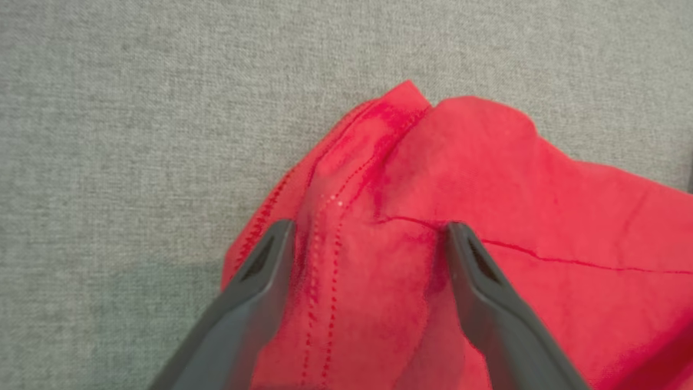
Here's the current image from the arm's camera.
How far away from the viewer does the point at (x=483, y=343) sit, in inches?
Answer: Its depth is about 3.0in.
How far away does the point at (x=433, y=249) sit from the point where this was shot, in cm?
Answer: I'd say 10.4cm.
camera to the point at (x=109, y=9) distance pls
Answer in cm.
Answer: The depth is 12.4cm.
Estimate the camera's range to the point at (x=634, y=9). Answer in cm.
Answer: About 21.2cm from the camera.
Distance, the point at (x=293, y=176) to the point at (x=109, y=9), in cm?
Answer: Roughly 8.2cm in a straight line.
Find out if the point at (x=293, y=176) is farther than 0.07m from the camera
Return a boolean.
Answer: True
